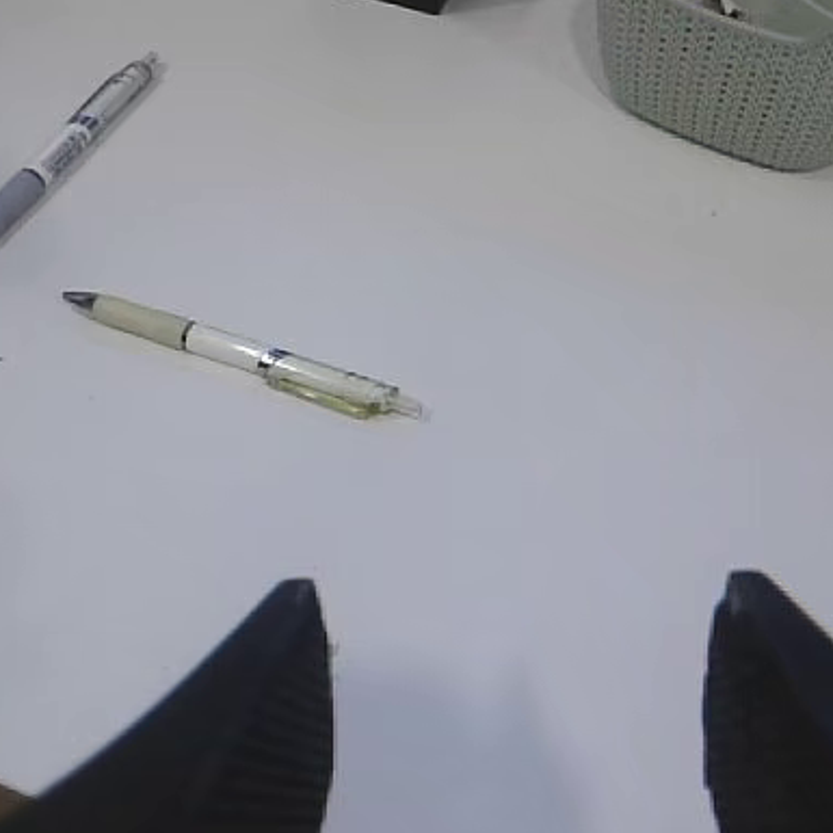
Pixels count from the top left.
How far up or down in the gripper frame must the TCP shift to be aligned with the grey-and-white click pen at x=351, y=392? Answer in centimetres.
10 cm down
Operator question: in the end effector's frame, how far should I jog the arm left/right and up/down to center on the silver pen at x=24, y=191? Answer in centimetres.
20 cm left, then 4 cm down
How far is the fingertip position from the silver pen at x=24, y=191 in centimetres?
approximately 40 cm
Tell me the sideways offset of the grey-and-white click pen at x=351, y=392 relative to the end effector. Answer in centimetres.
6 cm left
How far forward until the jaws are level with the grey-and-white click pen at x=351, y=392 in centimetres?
approximately 26 cm
